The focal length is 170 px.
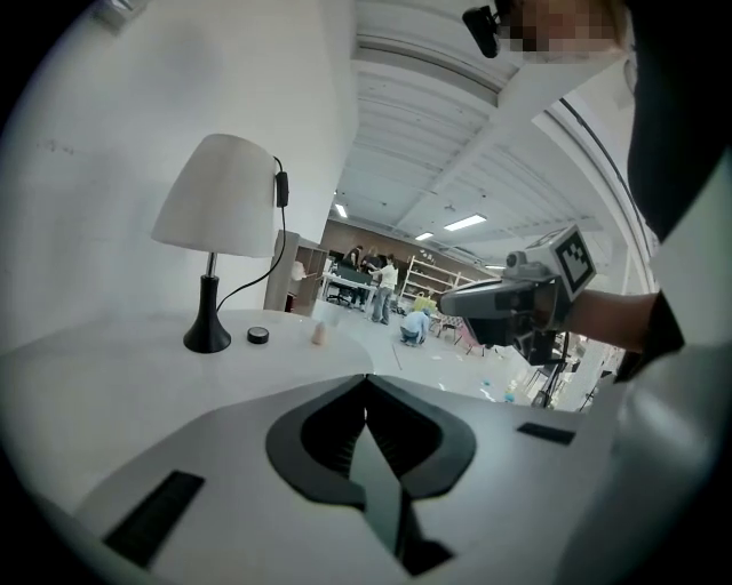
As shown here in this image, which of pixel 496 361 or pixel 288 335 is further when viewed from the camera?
pixel 496 361

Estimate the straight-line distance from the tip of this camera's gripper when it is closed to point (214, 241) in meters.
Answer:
0.234

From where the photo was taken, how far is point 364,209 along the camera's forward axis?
3.975 metres

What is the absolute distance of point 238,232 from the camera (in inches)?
7.66

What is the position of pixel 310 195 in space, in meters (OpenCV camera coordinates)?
(-0.401, -0.721, 1.169)

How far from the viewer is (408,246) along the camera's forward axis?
4.235m

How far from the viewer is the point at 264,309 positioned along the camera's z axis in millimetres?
981

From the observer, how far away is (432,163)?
1.965 meters

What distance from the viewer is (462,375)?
2445 mm

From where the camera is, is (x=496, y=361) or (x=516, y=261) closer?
(x=516, y=261)

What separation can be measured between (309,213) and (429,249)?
143.63 inches

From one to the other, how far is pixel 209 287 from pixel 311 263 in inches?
47.29

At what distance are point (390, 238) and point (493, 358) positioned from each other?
3.954m

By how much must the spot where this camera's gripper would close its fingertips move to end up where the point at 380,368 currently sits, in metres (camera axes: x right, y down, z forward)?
(0.204, 0.952, 2.022)

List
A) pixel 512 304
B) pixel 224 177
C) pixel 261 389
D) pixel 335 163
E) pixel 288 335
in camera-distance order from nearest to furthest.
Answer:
1. pixel 512 304
2. pixel 224 177
3. pixel 261 389
4. pixel 288 335
5. pixel 335 163

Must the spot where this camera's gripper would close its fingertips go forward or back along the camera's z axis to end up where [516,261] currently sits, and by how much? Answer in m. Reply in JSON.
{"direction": "forward", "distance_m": 0.065}

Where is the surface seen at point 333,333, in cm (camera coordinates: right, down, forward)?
(-9.4, 12.8, 51.8)

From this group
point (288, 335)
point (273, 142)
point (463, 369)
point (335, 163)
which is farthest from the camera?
point (463, 369)

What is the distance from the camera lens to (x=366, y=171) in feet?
8.785

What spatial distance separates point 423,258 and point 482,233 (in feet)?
5.097

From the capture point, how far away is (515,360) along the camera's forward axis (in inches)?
141.75

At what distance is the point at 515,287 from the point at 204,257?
29.64 inches

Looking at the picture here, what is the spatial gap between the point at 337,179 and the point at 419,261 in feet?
10.089

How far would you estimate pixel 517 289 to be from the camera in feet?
0.457

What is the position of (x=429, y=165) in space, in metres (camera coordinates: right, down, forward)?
(0.920, -1.784, 2.019)

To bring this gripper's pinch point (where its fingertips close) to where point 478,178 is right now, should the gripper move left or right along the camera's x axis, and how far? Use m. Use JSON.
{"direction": "right", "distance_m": 1.573}

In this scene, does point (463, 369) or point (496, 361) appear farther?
point (496, 361)
